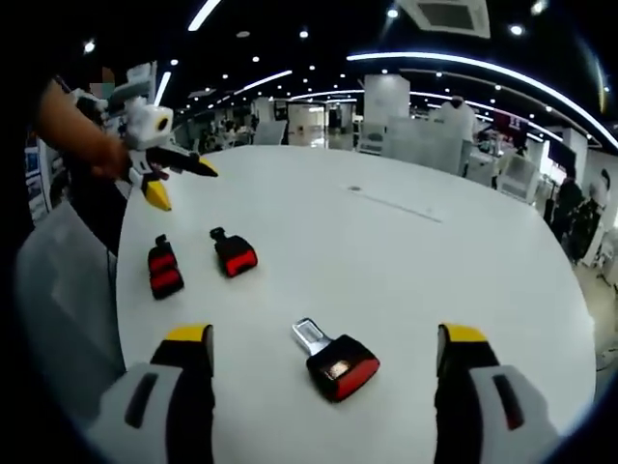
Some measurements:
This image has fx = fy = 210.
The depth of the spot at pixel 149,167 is 0.203 meters.
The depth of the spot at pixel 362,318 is 0.210 meters.
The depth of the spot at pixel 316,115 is 5.572 meters.
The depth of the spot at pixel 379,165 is 0.842 meters.
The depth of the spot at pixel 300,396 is 0.136 meters.
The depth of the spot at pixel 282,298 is 0.237 meters.
